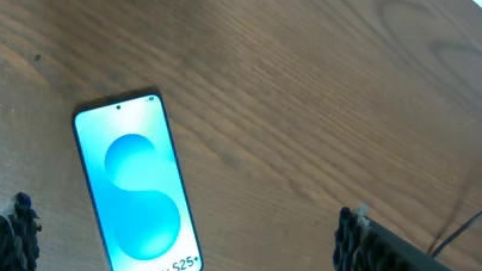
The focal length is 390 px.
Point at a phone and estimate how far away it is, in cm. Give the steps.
Position in the image: (123, 137)
Opposite edges: (94, 207), (183, 184)
Size in pixels = √((183 − 94)² + (207 − 184)²) = 92 px
Real size ≈ 7.3 cm
Depth = focal length × real size ÷ size in pixels = 390 × 7.3 ÷ 92 = 30.9 cm
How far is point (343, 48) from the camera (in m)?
0.425
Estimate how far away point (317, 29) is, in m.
0.411
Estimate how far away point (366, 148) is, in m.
0.426
